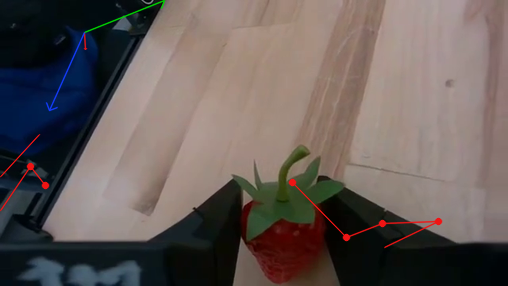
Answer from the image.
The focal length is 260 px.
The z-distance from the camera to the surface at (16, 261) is 35 mm.
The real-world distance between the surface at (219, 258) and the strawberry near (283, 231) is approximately 23 mm.
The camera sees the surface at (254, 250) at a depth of 87 mm.
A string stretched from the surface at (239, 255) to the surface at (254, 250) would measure 28 mm.
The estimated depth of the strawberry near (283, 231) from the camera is 81 mm.
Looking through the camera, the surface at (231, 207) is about 79 mm away.
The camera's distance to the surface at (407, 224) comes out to 65 mm.
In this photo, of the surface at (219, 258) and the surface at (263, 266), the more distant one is the surface at (263, 266).
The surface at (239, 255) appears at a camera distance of 111 mm.
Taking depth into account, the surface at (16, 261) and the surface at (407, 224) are 77 mm apart.
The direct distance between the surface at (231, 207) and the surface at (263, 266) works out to 31 mm.
